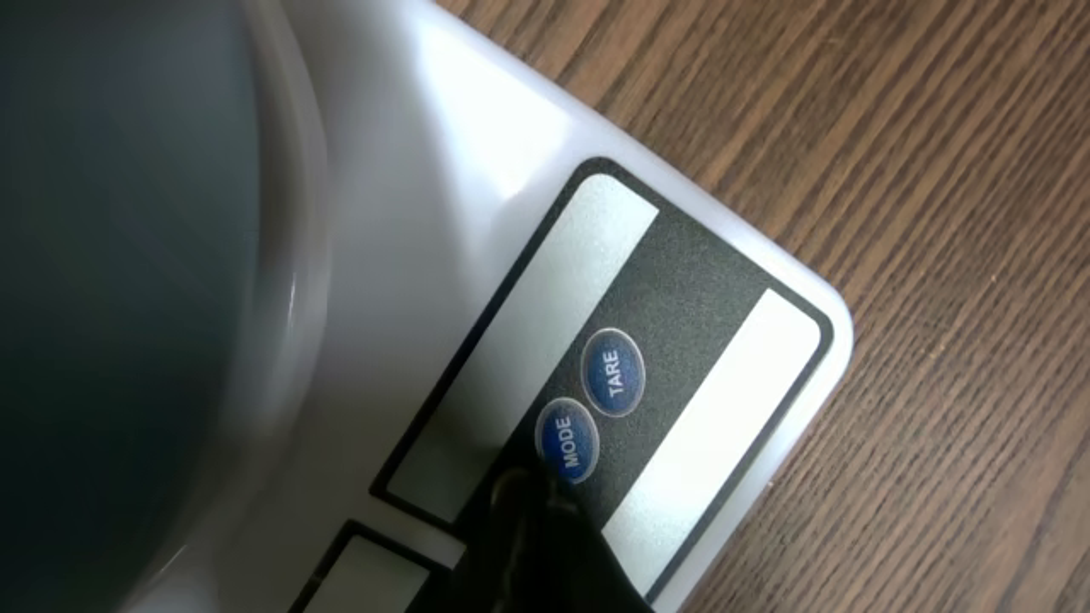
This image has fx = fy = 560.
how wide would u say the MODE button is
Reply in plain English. 14 millimetres wide.
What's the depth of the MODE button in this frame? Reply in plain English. The camera is 97 millimetres from the MODE button.
